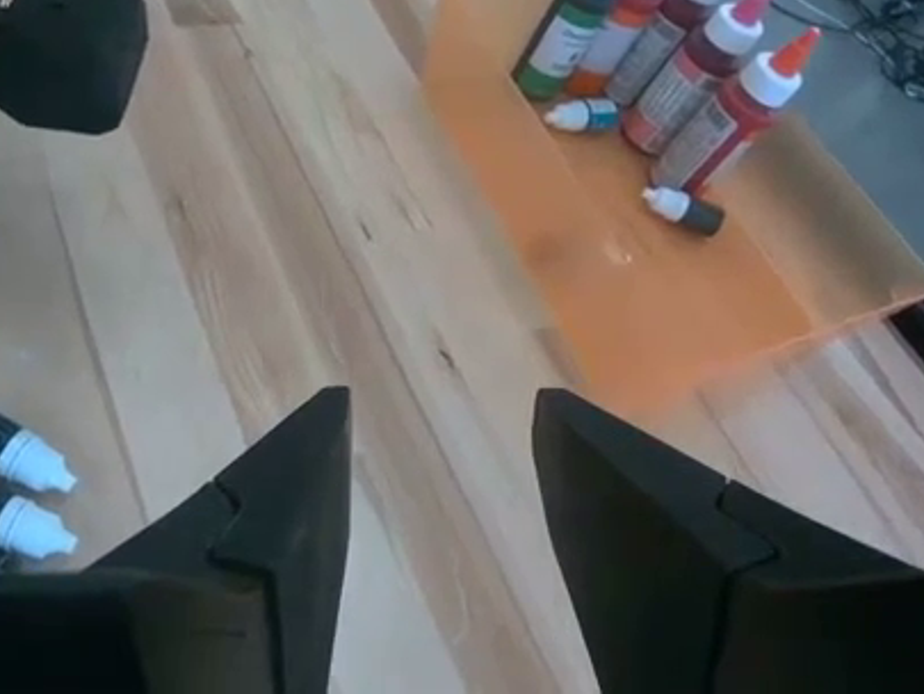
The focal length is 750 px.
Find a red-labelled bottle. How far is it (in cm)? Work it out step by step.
Position in the image: (708, 147)
Opposite edges: (719, 91), (761, 130)
Size in the image = √((761 - 719)² + (130 - 91)²) = 57 px
True size ≈ 3.1 cm
Distance from the camera = focal length × true size / size in the image = 750 × 3.1 / 57 = 40.8 cm
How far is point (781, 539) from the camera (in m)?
0.062
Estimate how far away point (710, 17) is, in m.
0.427
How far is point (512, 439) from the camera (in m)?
0.332
